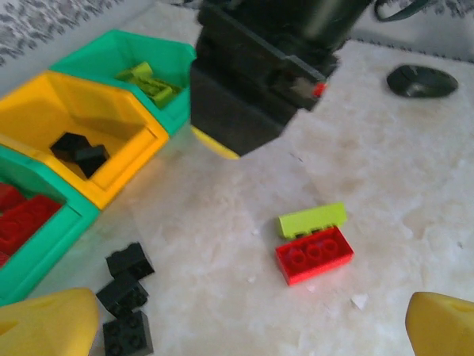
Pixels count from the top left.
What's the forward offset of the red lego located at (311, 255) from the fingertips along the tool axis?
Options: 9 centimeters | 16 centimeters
16 centimeters
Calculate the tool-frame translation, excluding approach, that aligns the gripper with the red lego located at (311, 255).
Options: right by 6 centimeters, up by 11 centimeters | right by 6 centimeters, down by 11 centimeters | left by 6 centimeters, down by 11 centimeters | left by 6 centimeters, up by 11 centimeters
right by 6 centimeters, down by 11 centimeters
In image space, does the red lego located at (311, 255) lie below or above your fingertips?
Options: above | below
above
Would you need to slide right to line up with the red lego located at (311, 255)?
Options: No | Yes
Yes
